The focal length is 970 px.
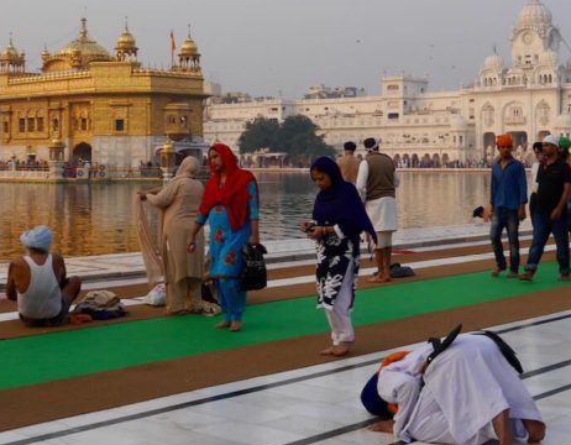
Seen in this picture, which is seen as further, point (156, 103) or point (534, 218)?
point (156, 103)

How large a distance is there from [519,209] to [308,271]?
2.31 metres

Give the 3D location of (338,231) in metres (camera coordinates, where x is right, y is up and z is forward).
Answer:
(0.31, -0.06, 5.81)

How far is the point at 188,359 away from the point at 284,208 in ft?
67.6

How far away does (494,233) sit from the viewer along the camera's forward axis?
964 centimetres

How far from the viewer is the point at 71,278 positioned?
24.0 feet

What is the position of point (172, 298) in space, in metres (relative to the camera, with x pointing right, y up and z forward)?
(-0.85, -0.58, 7.55)

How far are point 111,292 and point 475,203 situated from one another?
22280mm

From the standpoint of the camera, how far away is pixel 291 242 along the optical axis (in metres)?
12.8

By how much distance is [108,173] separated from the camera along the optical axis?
1980 inches

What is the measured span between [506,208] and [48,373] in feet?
16.8

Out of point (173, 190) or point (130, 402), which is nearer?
point (130, 402)

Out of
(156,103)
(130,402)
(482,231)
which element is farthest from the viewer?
(156,103)

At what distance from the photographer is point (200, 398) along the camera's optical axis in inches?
196

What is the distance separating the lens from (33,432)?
4.44 m

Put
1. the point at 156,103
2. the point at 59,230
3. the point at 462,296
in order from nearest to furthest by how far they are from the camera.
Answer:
the point at 462,296 → the point at 59,230 → the point at 156,103

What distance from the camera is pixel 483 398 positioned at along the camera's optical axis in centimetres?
403

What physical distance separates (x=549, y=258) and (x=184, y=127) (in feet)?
133

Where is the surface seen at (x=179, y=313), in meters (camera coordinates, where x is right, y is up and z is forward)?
(-0.80, -0.69, 7.58)

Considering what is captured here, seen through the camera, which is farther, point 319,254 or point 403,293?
point 403,293

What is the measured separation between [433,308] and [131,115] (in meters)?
43.9

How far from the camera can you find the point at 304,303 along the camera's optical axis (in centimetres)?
807

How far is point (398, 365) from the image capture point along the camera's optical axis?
175 inches
